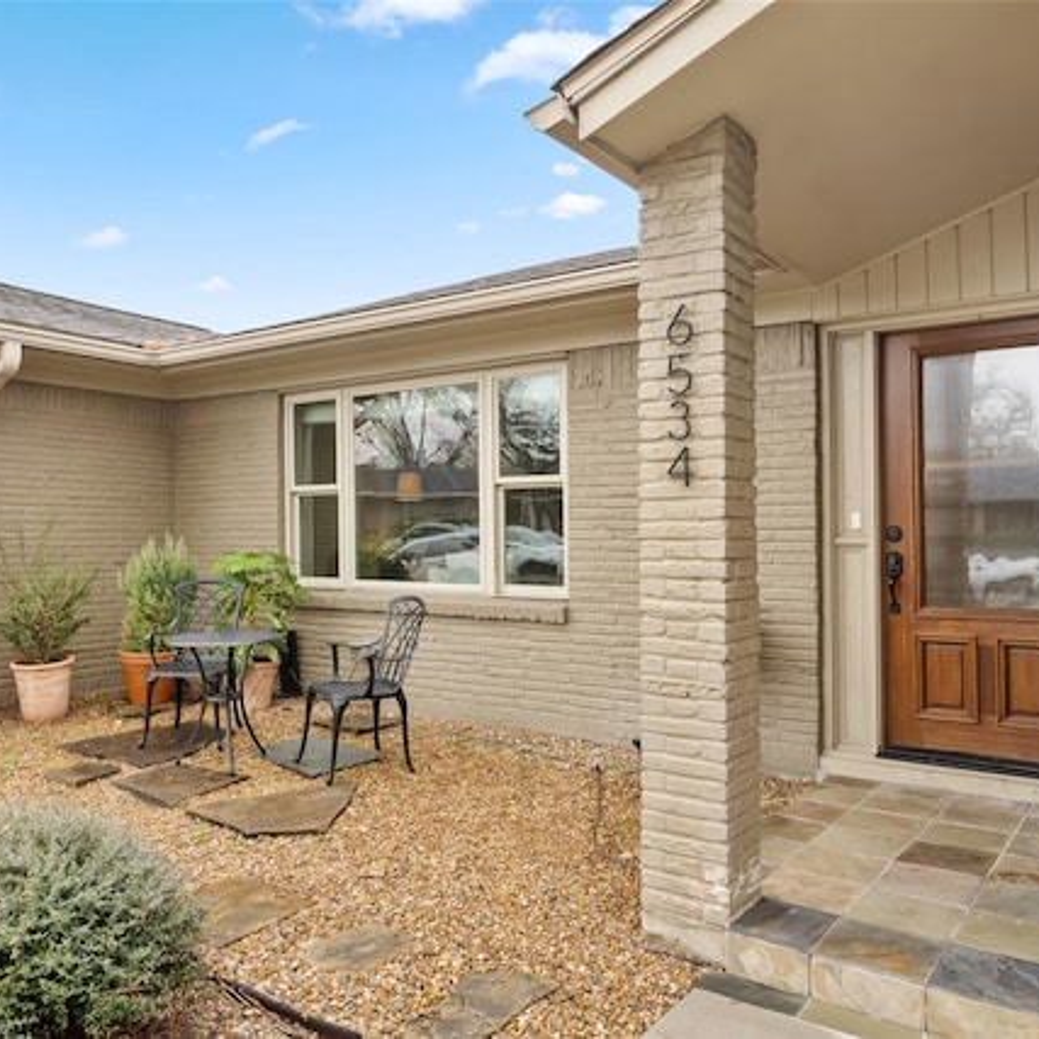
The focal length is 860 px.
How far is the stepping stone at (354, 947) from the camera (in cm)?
263.0
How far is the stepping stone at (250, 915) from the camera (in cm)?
293.8
